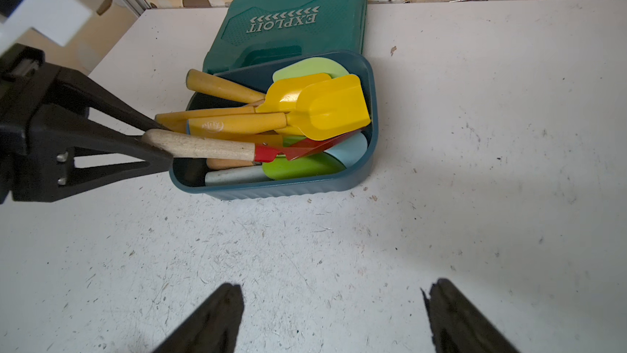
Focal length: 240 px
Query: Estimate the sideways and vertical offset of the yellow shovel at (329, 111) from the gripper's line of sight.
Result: left 0.2 cm / up 0.7 cm
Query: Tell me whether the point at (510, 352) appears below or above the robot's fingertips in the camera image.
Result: below
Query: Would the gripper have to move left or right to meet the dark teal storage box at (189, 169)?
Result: left
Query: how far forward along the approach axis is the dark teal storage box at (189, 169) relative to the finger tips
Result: 19.8 cm
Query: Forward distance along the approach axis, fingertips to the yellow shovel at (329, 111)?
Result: 20.9 cm
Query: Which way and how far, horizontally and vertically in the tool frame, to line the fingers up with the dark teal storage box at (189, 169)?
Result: left 17.4 cm / down 5.8 cm
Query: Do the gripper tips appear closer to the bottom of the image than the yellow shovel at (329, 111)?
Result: yes
